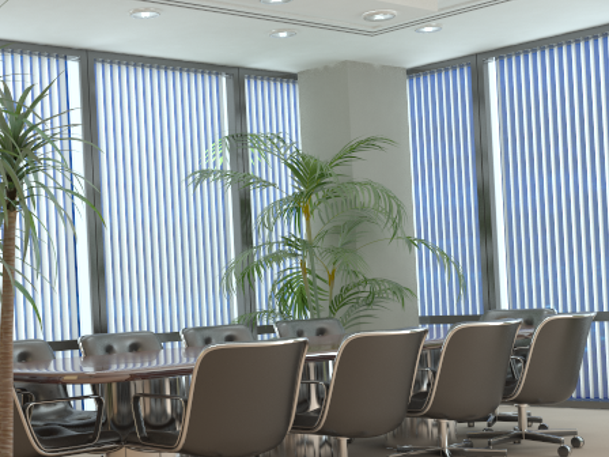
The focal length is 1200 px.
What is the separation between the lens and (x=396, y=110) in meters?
11.0

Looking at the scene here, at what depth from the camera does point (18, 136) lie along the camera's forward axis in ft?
12.1

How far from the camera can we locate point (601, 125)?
9.98m

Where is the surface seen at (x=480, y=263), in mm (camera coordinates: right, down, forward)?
(1545, 313, 10792)

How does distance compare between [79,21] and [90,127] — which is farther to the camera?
[90,127]

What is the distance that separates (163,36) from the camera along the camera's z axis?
29.8ft

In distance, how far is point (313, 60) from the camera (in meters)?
10.5

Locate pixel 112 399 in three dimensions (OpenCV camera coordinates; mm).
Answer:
(-1016, 902, 6245)

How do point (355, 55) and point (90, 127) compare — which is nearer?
point (90, 127)

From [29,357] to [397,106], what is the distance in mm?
4943

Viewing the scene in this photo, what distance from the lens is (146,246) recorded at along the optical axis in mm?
9749

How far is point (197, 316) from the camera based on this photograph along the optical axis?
10.1m

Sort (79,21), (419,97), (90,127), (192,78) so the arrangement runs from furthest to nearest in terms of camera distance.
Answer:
(419,97) > (192,78) > (90,127) > (79,21)

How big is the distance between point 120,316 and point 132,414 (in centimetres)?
340

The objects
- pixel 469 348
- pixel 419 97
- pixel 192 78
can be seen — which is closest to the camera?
pixel 469 348

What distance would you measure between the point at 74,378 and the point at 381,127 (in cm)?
585

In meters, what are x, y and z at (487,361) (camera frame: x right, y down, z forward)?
(1.00, 0.73, 6.67)

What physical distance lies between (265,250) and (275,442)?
5127 millimetres

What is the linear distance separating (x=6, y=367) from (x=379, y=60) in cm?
745

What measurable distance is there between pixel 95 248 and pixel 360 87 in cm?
287

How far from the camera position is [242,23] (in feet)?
29.0

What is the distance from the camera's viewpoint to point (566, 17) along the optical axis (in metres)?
9.41

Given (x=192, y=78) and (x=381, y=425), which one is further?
(x=192, y=78)
